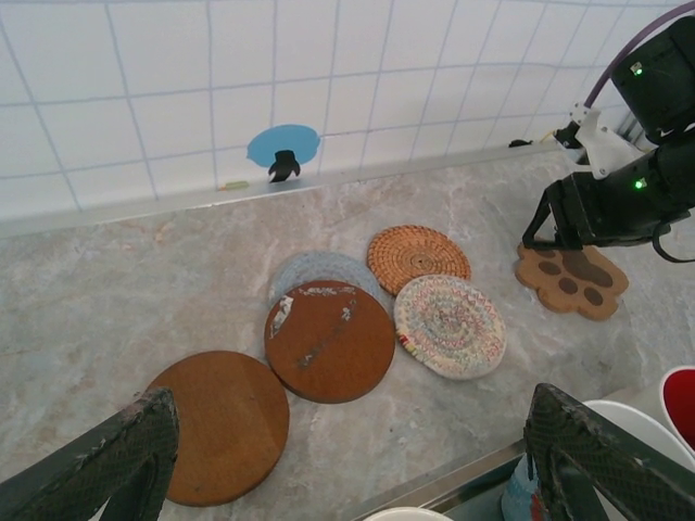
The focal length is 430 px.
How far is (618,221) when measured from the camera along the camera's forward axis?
0.370 meters

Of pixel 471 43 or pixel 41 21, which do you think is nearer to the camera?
pixel 41 21

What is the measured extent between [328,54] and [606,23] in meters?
0.405

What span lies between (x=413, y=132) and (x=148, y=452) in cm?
55.3

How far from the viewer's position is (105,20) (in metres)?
0.353

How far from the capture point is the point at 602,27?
0.575 m

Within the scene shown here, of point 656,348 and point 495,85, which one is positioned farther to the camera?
point 495,85

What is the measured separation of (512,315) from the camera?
414mm

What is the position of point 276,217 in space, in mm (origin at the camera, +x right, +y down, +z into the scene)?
(-76, -49, 467)

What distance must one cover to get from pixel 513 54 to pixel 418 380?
44.4 cm

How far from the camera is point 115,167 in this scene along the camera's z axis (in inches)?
17.60

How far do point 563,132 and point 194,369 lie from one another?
0.397 m

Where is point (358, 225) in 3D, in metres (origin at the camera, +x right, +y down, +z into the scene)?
(0.014, -0.042, 0.475)

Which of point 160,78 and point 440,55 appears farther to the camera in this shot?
point 440,55

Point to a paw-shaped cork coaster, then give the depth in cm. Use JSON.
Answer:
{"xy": [572, 280], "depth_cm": 44.7}

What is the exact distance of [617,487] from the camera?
0.210ft

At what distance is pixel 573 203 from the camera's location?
381 mm

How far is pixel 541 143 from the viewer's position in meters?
0.688
